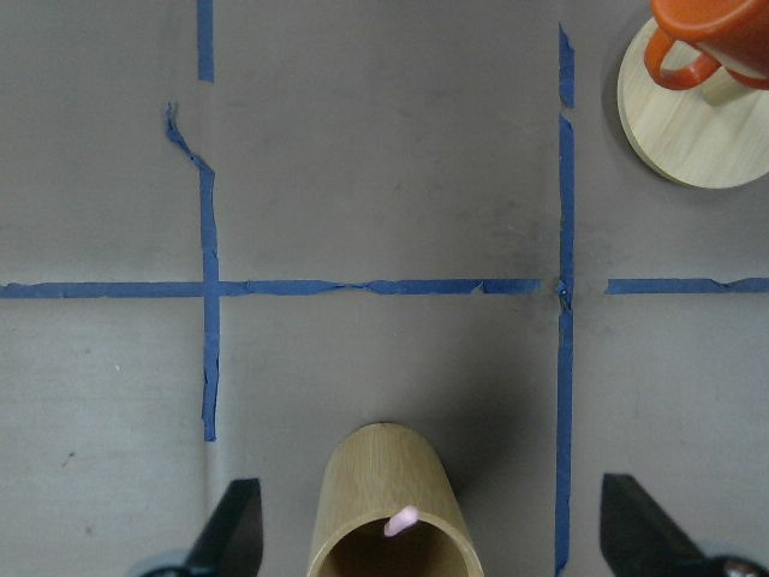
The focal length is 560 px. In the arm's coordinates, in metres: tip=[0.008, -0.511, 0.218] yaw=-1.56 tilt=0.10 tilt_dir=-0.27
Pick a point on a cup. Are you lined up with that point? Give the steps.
Cup: pixel (727, 30)
Where the gripper would land: (397, 377)
Gap right in the image: about 0.129 m
Gap up in the image: about 0.162 m
Image right, in the arm's axes = (cos(yaw), sin(yaw)) = (cos(-1.56), sin(-1.56)) = (0.011, -1.000)
Image up, in the arm's axes = (-sin(yaw), cos(yaw)) = (1.000, 0.011)
Move = gap right * image right + gap up * image up = 0.129 * (0.011, -1.000) + 0.162 * (1.000, 0.011) = (0.163, -0.127) m
New position = tip + move = (0.008, -0.511) + (0.163, -0.127) = (0.171, -0.638) m
Distance to move = sqrt(0.163^2 + (-0.127)^2) = 0.207 m
Lined up (within 0.02 m)? 0.207 >= 0.02, so no
